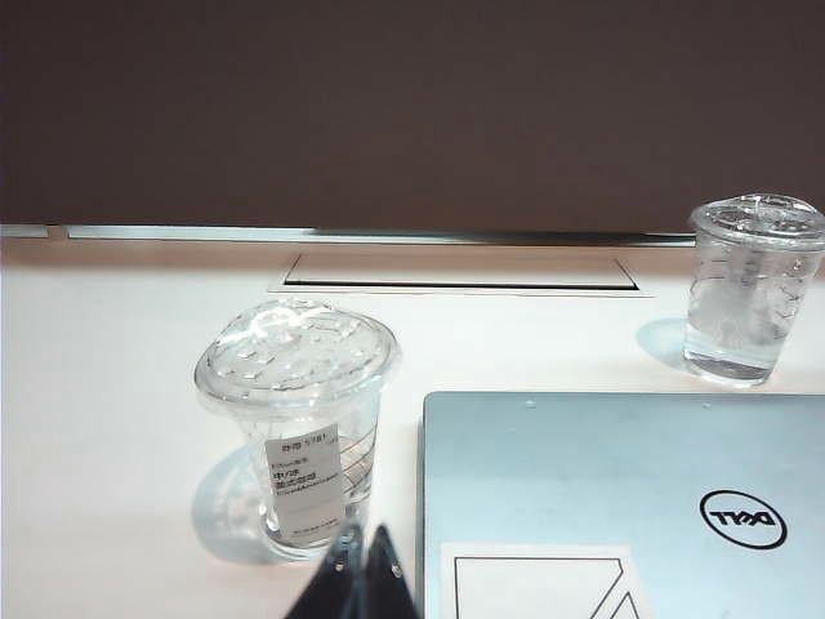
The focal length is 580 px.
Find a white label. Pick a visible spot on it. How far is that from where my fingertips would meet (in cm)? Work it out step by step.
Where the fingertips would meet: at (366, 545), depth ≈ 9.5 cm
White label: at (304, 463), depth ≈ 26.8 cm
Ahead = object depth - fingertip depth = 26.8 - 9.5 = 17.3 cm
Right of the fingertips ≈ -4.5 cm
Down from the fingertips ≈ 3.2 cm
Distance = sqrt(ahead^2 + right^2 + down^2) = sqrt(17.3^2 + (-4.5)^2 + 3.2^2) = 18.2 cm
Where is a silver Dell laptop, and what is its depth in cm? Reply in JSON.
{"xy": [703, 482], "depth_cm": 32.8}
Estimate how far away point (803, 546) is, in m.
0.288
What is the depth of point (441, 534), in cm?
29.2
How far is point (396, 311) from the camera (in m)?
0.568
